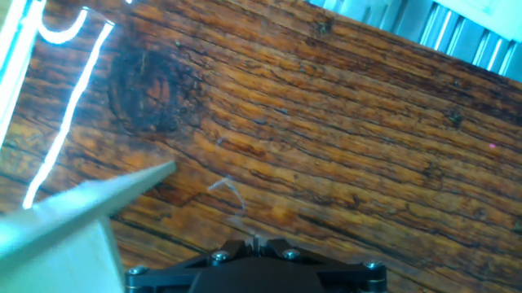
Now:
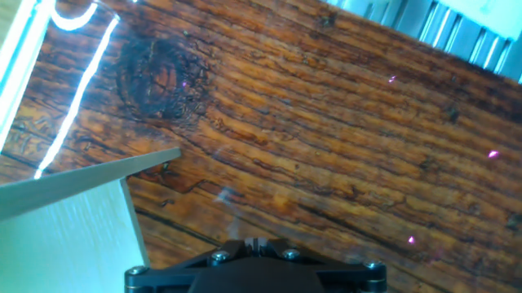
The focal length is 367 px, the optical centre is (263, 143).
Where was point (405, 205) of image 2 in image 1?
[408, 212]
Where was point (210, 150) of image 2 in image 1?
[206, 162]
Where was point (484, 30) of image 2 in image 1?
[487, 31]
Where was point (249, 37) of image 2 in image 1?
[244, 46]
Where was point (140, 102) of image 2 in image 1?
[133, 116]
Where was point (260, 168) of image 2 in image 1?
[258, 179]
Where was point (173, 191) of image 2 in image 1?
[169, 205]
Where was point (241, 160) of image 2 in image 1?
[239, 172]
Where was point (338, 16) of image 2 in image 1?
[335, 22]
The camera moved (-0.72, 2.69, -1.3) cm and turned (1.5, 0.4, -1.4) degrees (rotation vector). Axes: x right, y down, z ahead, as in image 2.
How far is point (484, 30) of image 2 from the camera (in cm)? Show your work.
In image 1: (487, 31)
Lens distortion: small
With the camera's turn undone = (487, 31) rotated by (-1.5, -0.4, 1.4) degrees = (484, 47)
Shift in y = 47 - 30 = 17 px
Pixels from centre = 47 - 143 = -96 px
Depth = (focal length * move down - pixels from centre * move ahead) / shift = (367 * 2.69 - (-96) * (-1.3)) / 17 = (987.23 - 124.8) / 17 = 862.43 / 17 = 50.7 cm
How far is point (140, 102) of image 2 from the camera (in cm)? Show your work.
In image 1: (133, 116)
Lens distortion: small
With the camera's turn undone = (133, 116) rotated by (-1.5, -0.4, 1.4) degrees = (131, 122)
Shift in y = 122 - 102 = 20 px
Pixels from centre = 122 - 143 = -21 px
Depth = (focal length * move down - pixels from centre * move ahead) / shift = (367 * 2.69 - (-21) * (-1.3)) / 20 = (987.23 - 27.3) / 20 = 959.93 / 20 = 48.0 cm
